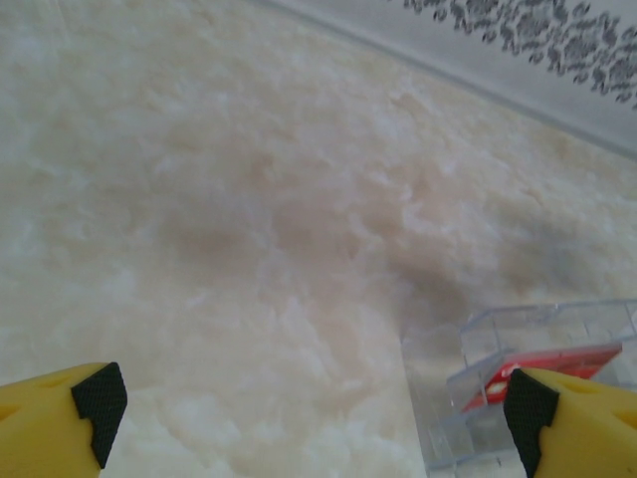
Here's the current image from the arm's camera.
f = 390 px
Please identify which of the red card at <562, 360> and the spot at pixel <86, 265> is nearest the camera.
The red card at <562, 360>.
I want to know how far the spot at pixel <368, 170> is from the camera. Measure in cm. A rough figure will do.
About 35 cm.
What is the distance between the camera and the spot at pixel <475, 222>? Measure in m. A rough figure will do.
About 0.36 m.
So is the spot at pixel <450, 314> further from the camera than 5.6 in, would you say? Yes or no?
Yes.
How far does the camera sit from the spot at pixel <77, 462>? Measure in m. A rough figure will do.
About 0.08 m.
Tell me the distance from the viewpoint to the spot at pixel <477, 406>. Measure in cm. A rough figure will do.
About 22 cm.
